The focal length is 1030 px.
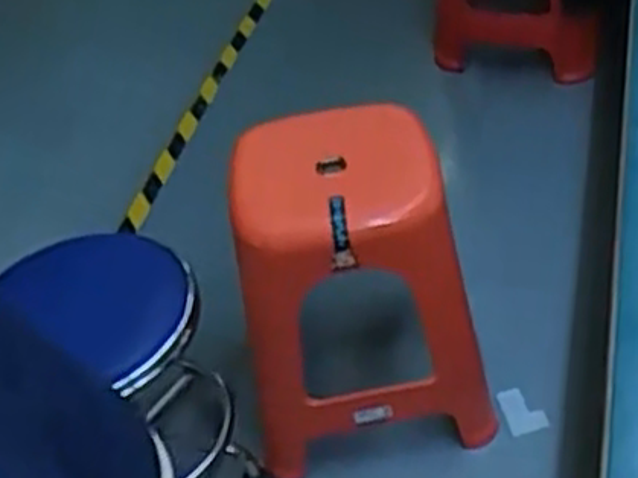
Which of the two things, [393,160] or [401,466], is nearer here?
[393,160]

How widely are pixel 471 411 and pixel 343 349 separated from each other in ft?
0.724

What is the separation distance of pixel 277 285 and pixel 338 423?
236 mm

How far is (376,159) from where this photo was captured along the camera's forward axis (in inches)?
56.42

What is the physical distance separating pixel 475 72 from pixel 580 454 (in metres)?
1.170

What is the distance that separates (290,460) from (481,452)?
0.967 ft

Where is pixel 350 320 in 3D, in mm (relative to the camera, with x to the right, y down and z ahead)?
(50, 125, 1581)

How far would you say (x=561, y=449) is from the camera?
1.535 meters

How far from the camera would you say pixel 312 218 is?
56.26 inches

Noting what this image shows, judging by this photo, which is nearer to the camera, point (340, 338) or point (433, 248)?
point (433, 248)

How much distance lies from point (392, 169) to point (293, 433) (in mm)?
420

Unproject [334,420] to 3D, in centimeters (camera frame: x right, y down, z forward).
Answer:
(2.3, 26.7, 151.3)

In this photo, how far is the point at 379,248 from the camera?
4.898 feet

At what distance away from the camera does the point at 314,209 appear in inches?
56.65

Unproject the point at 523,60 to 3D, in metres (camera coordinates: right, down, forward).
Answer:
(0.461, -0.405, 2.296)

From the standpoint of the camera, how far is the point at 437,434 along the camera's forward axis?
159.3 cm

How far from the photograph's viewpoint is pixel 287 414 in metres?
1.515

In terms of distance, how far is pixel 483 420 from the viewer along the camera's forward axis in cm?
157.9

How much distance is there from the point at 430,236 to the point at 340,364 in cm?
29.4

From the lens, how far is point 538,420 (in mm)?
1583
